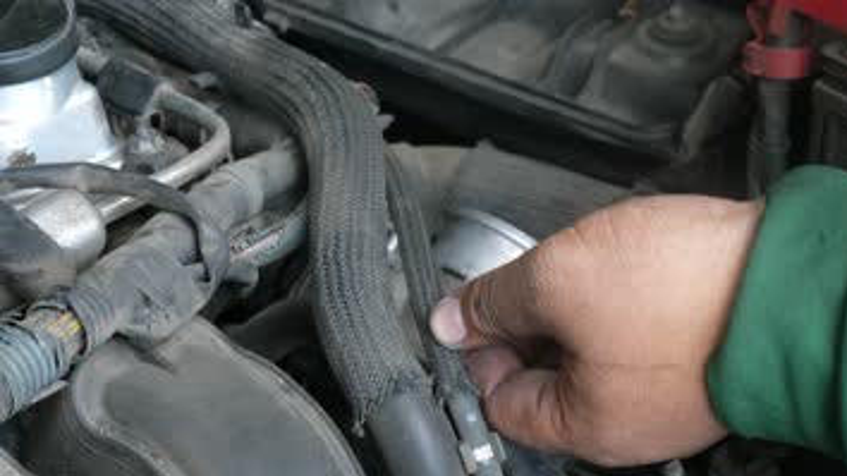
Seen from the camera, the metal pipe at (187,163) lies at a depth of 77.2cm.
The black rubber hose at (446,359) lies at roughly 75.4cm from the camera.
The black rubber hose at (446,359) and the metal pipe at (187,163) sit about 12.9cm from each other.
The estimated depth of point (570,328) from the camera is 74.7cm.
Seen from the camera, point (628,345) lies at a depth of 73.8cm.
